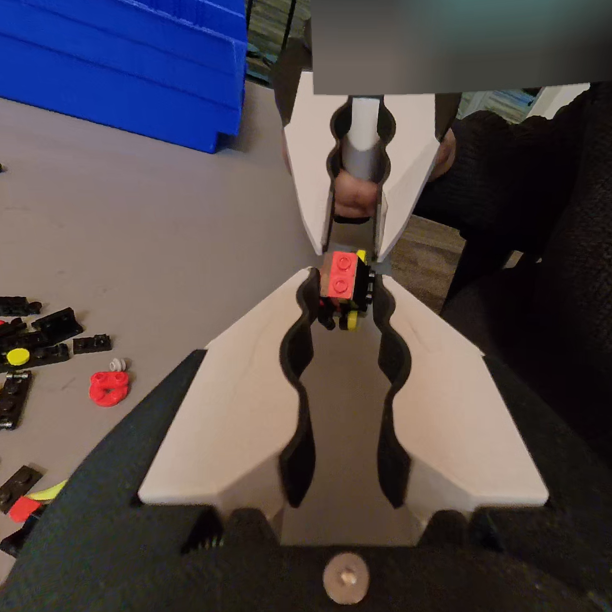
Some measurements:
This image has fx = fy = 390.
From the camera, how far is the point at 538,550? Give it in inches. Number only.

2.1

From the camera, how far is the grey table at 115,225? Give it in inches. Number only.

11.3

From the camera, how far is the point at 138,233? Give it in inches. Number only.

11.3

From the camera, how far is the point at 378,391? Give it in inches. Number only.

9.7

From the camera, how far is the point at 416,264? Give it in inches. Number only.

63.2

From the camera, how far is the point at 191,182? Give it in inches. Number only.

13.7

